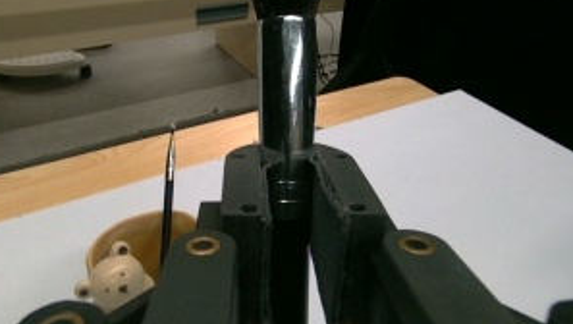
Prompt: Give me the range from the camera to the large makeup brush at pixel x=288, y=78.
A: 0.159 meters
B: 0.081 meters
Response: B

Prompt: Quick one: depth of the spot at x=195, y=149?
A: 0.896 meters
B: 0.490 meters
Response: B

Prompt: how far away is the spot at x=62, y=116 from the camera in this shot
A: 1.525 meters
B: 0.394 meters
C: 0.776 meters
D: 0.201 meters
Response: A

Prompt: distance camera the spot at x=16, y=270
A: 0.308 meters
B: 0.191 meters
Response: A

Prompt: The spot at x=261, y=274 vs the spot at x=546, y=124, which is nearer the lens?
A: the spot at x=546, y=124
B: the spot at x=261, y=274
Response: B

